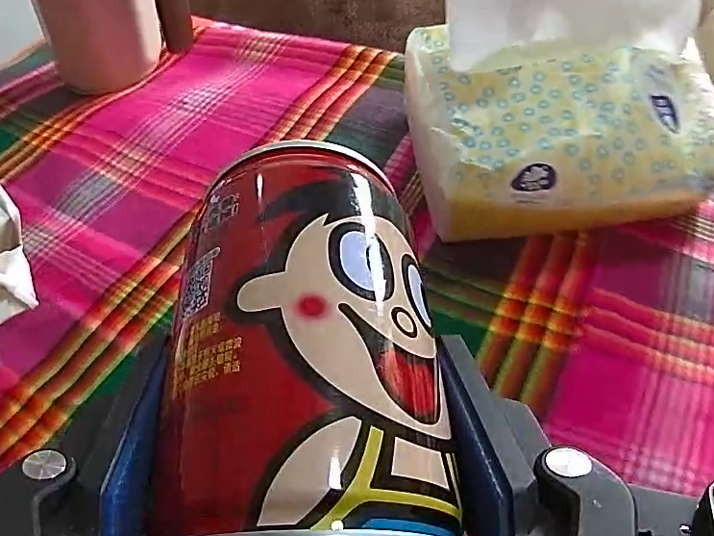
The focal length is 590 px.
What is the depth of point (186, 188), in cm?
29.2
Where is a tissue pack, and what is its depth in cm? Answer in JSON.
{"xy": [563, 140], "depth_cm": 22.0}
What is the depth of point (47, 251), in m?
0.270
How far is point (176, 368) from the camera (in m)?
0.096
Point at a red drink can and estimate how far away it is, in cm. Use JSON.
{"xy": [302, 483], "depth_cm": 7.2}
